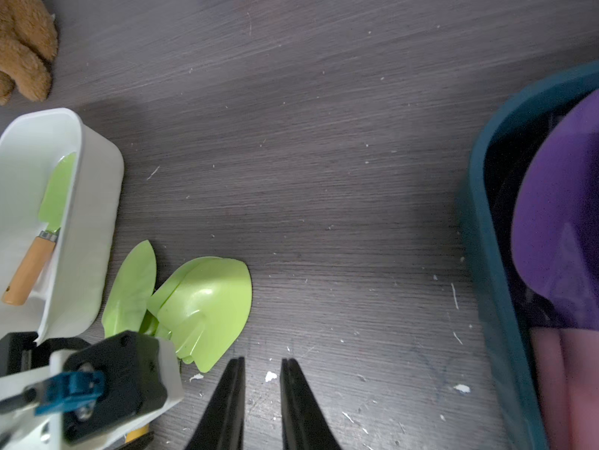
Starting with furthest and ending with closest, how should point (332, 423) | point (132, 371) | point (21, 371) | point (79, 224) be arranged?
point (79, 224) > point (332, 423) > point (21, 371) > point (132, 371)

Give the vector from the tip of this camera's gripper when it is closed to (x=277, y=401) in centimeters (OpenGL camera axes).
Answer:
(-0.7, -8.6, -11.4)

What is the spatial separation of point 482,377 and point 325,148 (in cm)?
19.1

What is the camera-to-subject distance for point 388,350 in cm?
19.6

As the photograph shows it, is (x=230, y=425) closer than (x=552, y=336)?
Yes

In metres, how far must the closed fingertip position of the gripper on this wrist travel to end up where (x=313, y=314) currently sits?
0.122

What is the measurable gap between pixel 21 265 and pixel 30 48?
330 millimetres

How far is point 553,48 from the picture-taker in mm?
203

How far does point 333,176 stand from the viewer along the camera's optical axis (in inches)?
8.90

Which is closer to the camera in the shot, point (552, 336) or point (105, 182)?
point (552, 336)

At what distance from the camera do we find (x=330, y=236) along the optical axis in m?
0.219

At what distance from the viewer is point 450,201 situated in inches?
7.96

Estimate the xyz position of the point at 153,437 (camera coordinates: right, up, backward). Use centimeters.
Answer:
(-14.3, -19.3, -22.7)

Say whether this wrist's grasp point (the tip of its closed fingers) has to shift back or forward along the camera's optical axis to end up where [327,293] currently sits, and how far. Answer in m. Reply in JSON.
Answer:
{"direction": "forward", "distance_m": 0.118}

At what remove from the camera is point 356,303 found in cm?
20.6

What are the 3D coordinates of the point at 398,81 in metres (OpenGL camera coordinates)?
(0.082, 0.112, -0.226)

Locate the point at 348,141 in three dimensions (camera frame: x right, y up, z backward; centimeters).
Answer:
(4.1, 6.7, -22.8)

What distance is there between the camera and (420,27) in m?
0.229

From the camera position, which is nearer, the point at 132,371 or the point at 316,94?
the point at 132,371

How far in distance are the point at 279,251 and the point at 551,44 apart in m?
0.242

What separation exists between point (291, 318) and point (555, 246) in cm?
16.7

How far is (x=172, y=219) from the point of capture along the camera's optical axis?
0.262 metres

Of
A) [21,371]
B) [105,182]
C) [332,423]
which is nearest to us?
[21,371]

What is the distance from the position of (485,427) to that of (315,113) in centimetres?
24.9

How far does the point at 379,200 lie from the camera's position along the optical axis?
8.43 inches

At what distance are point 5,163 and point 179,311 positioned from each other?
0.965 feet

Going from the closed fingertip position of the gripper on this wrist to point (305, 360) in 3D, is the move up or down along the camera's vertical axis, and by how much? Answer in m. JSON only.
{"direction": "down", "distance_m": 0.053}
